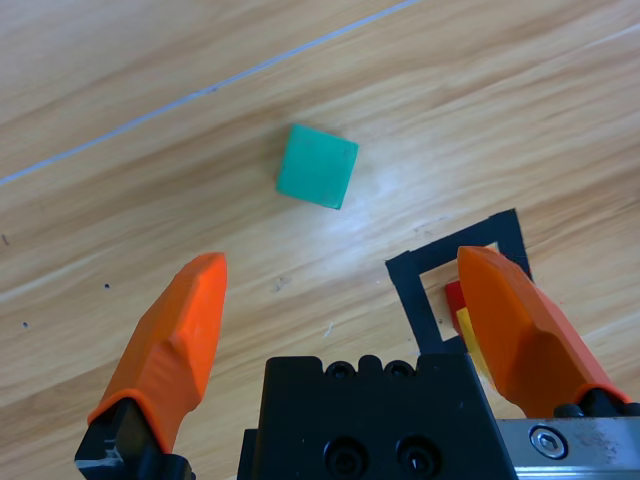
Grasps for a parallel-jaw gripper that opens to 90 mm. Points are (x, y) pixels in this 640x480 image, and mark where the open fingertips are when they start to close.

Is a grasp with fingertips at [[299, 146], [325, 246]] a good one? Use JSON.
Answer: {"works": false, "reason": "finger_hits_object"}

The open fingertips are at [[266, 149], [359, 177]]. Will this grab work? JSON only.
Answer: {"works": true}

